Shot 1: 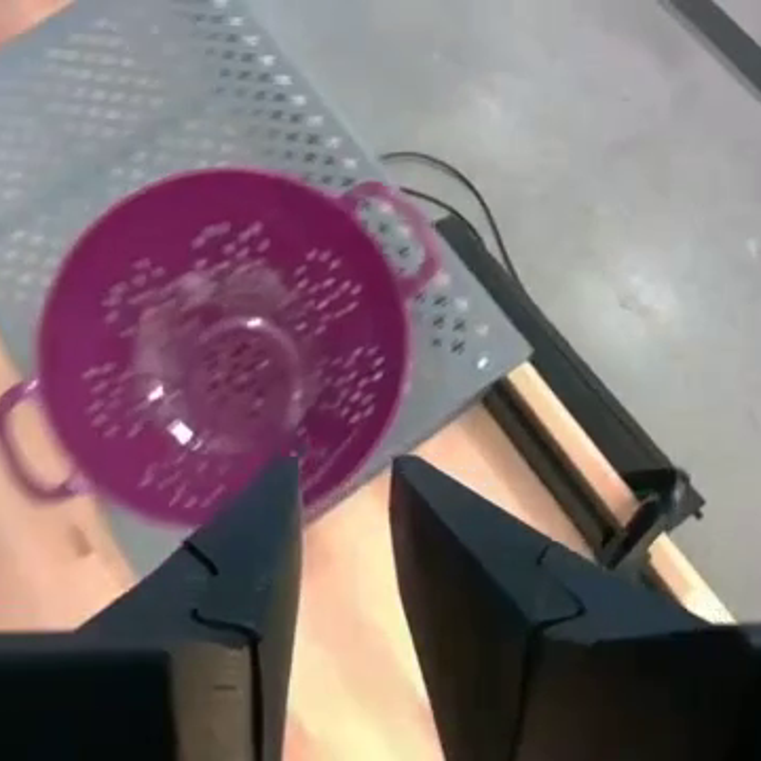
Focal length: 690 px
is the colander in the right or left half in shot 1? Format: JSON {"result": "left"}
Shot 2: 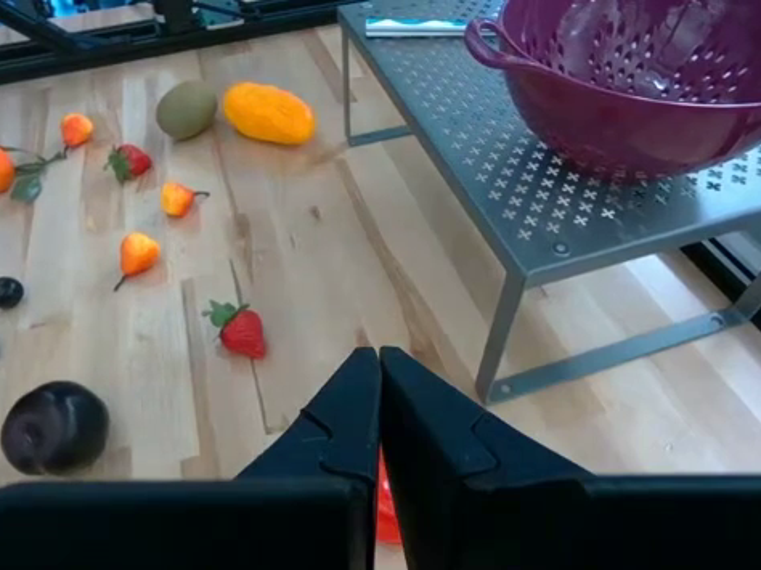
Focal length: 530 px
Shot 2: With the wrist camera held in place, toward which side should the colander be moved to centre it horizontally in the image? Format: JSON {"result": "left"}
